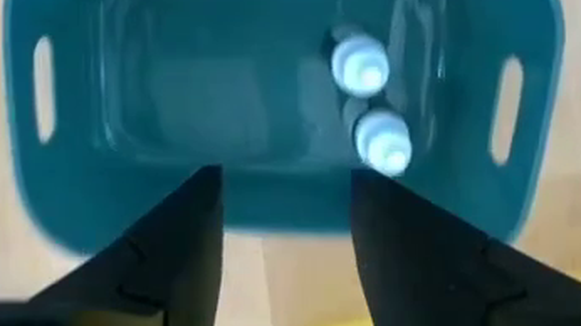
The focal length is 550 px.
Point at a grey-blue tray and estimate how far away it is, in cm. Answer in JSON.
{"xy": [128, 86], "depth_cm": 21.5}
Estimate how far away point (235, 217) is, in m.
0.197
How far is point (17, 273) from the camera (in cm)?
24.5
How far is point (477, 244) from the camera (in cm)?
7.2
